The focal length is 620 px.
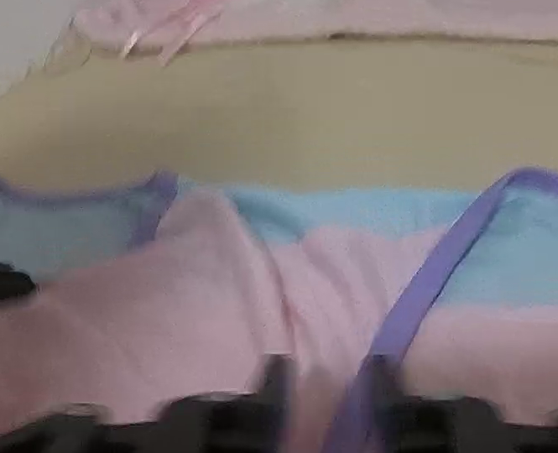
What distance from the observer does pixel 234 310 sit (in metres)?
0.244

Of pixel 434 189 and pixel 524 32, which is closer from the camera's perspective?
pixel 434 189

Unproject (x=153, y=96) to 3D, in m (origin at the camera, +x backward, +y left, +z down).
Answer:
(-0.468, 0.097, -0.099)

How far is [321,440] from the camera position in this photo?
0.622 feet

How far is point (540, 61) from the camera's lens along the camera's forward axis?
1.229 ft

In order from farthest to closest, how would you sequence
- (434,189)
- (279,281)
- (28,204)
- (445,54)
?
(445,54)
(28,204)
(434,189)
(279,281)

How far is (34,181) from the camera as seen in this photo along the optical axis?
401mm

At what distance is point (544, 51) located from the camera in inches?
15.18

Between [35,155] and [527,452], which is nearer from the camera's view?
[527,452]

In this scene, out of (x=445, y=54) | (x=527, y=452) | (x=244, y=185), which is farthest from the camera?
(x=445, y=54)

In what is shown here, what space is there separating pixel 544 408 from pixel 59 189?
0.310 meters

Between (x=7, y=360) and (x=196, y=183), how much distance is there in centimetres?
14.3

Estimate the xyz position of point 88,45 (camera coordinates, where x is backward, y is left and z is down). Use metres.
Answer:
(-0.633, 0.207, -0.192)

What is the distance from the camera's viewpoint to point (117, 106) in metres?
0.473

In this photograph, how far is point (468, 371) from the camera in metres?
0.199

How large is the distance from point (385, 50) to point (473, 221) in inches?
8.85

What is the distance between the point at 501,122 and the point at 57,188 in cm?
27.1

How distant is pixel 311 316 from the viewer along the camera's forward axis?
23.3 cm

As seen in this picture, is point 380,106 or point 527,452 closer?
point 527,452

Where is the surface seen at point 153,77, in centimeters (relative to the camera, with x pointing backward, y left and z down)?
(-50.6, 10.6, -12.3)

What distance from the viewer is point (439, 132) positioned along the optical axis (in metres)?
0.329

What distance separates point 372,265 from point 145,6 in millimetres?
508
